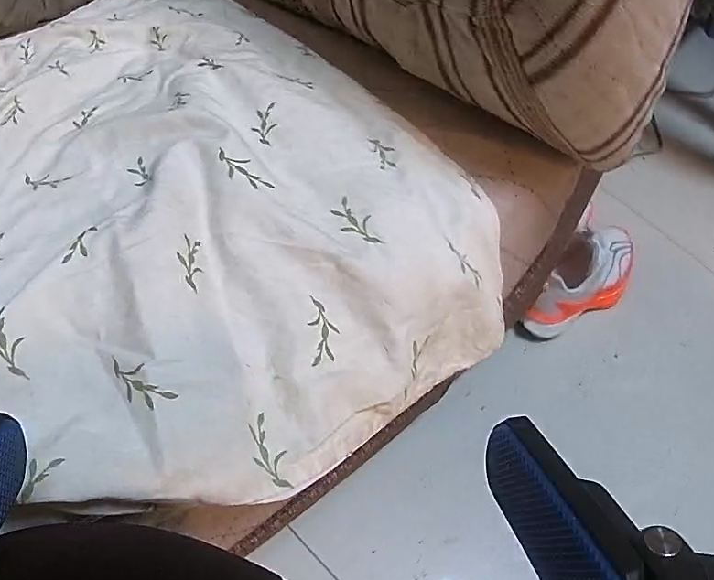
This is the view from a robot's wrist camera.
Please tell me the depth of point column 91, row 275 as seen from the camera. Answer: Close to 19.2 centimetres.
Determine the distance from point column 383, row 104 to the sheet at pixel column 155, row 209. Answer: 15.7 centimetres
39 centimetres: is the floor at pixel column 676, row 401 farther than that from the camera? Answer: Yes.
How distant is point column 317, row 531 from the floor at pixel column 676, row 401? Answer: ~54.3 centimetres
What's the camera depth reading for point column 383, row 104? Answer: Point column 383, row 104 sits about 31.1 centimetres away.
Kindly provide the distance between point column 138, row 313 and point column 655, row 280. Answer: It's about 89.9 centimetres.
